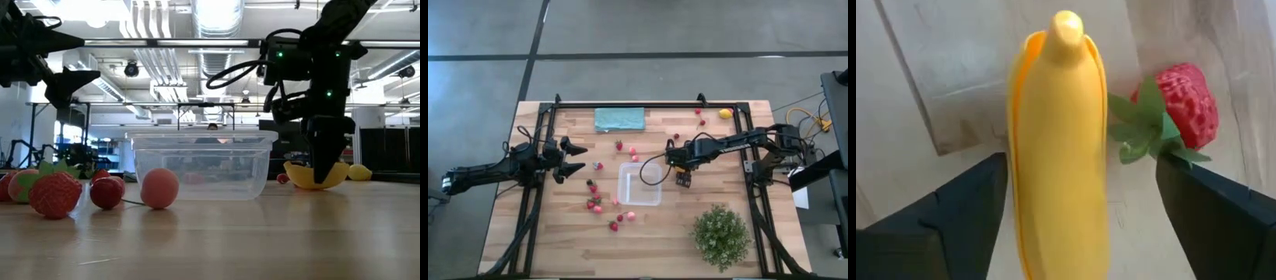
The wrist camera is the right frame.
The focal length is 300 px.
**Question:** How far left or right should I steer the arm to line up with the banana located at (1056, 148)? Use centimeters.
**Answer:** Roughly 1.2 centimeters to the left.

